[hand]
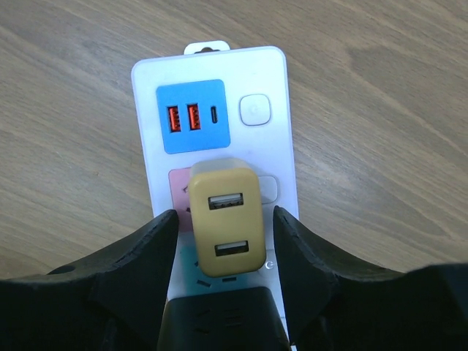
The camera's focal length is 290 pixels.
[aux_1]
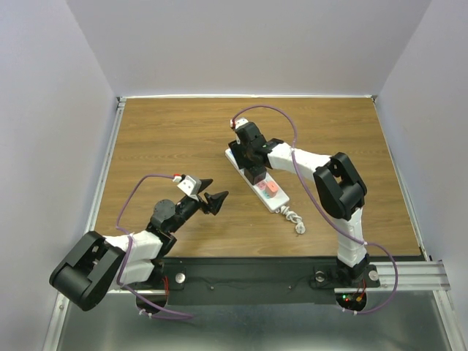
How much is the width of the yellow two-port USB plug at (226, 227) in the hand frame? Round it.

Somewhere near 3 cm.

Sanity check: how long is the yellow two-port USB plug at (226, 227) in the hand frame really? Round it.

I'd say 5 cm.

